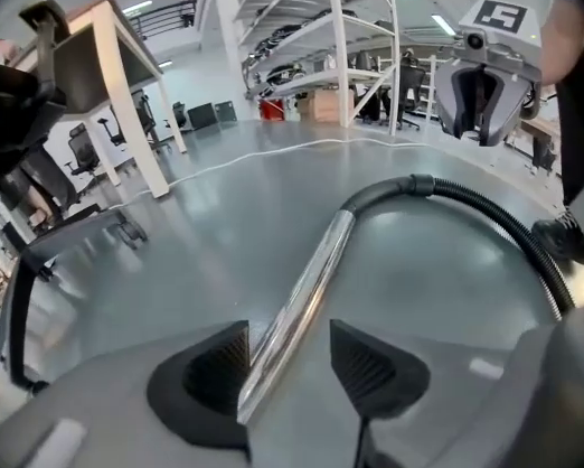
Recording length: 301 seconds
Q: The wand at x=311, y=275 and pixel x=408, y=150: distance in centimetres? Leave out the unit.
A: 67.2
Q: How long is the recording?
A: 301 seconds
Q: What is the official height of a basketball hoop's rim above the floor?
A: 10 feet (about 3.05 metres)
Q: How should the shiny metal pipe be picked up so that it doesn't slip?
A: Grip firmly across its width
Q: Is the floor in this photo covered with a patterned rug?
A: No, it's bare
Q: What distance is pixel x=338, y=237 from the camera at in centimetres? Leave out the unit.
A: 24.3
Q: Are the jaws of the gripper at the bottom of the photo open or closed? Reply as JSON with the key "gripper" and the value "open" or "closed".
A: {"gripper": "open"}
